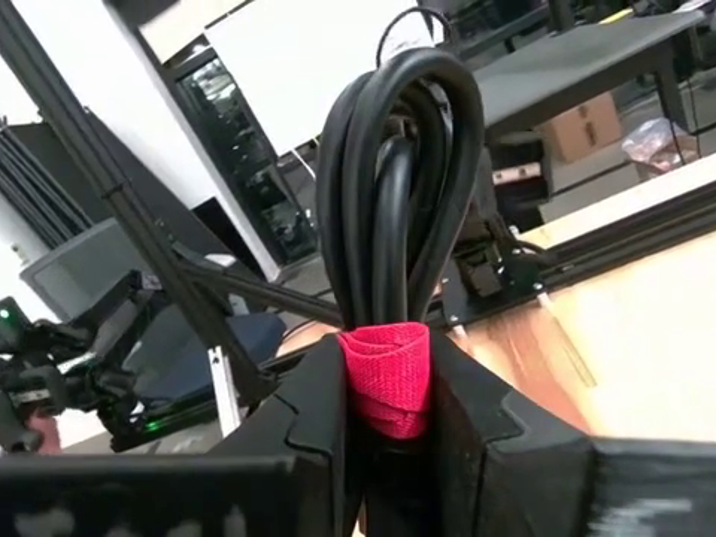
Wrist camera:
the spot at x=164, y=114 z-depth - 325 cm
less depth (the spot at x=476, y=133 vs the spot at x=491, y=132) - the spot at x=476, y=133
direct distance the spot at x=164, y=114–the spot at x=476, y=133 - 358 cm
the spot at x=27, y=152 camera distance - 241 cm
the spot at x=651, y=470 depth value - 4 cm
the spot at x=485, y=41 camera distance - 324 cm
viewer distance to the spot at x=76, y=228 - 259 cm
